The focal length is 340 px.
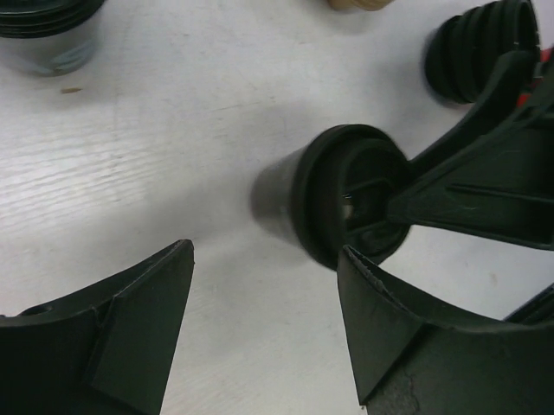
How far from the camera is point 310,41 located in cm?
29.7

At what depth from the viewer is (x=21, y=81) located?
0.685 ft

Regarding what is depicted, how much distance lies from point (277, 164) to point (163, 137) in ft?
0.30

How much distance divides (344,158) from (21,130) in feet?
0.65

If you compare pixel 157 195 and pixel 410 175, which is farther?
pixel 157 195

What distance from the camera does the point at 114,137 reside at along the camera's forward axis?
23.2cm

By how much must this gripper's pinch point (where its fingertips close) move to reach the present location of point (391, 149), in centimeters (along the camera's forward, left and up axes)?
(4.4, -7.1, 5.3)

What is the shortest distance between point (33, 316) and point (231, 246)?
0.661 feet

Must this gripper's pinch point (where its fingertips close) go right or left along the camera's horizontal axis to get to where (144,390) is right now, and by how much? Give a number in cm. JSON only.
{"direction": "left", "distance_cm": 3.3}

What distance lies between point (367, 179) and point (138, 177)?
6.14 inches

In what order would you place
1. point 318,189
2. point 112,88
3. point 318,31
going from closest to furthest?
point 318,189 → point 112,88 → point 318,31

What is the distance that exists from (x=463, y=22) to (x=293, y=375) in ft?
1.18

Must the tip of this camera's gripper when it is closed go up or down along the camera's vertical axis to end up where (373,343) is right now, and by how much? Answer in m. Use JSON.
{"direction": "down", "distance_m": 0.019}

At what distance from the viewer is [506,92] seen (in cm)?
20.7

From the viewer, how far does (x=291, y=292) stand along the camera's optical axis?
293 millimetres

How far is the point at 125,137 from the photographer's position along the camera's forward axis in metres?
0.23

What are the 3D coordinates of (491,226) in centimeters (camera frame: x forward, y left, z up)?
(17.9, -11.4, -0.8)

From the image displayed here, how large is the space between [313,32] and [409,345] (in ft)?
0.97

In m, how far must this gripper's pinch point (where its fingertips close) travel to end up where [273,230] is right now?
0.14

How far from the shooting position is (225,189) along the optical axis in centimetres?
26.6

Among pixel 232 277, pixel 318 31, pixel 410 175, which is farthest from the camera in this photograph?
pixel 318 31

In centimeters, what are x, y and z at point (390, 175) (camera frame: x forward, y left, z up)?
(19.7, -6.7, 2.1)

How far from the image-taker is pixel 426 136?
14.13 inches

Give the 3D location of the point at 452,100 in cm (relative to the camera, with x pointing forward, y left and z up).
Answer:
(35.2, -18.5, 11.6)

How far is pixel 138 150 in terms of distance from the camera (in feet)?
0.78

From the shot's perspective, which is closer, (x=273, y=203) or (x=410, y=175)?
(x=410, y=175)
